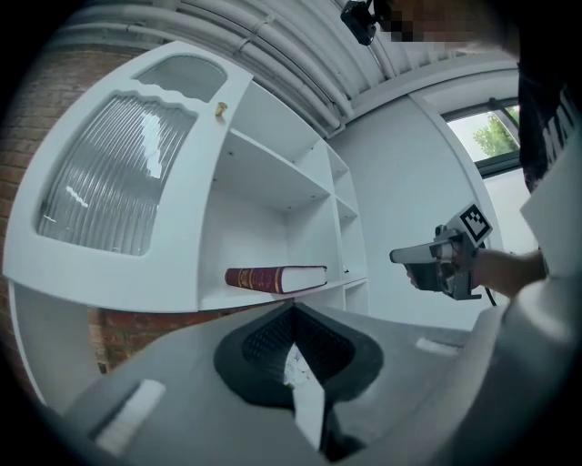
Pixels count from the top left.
<question>Compared with the spot at pixel (x=319, y=150), is the spot at pixel (x=373, y=136) closer to the camera? Answer yes or no.</question>
<answer>No</answer>
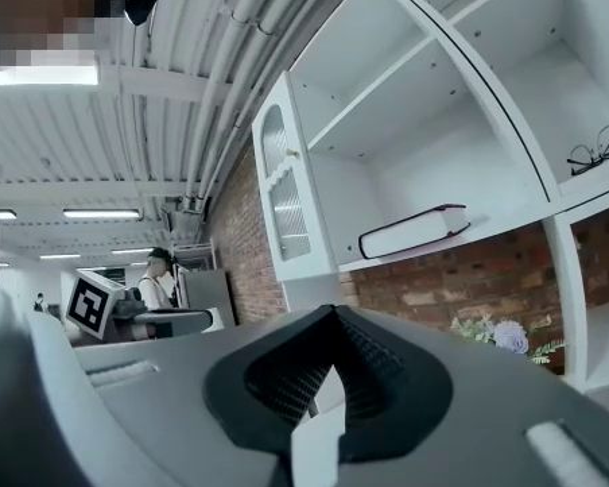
<question>Compared with the spot at pixel (x=368, y=296), is the spot at pixel (x=341, y=99) closer to the camera? Answer yes or no.</question>
<answer>Yes</answer>
